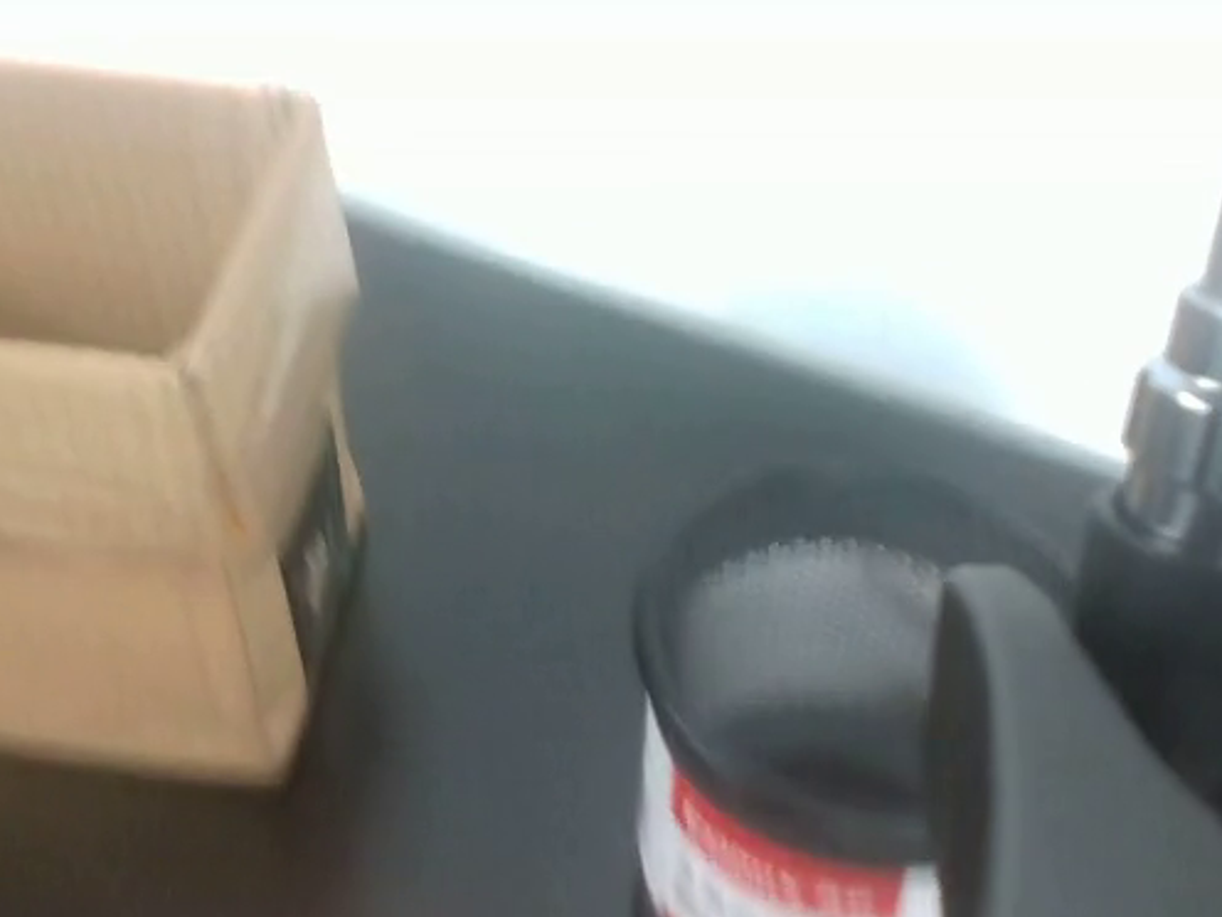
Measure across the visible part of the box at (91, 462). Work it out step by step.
Real size ≈ 17.2 cm
Opposite edges: (91, 75), (91, 760)
Size in the image = 760 - 75 = 685 px
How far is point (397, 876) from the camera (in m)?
0.35
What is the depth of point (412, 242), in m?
0.56
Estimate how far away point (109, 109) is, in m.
0.37
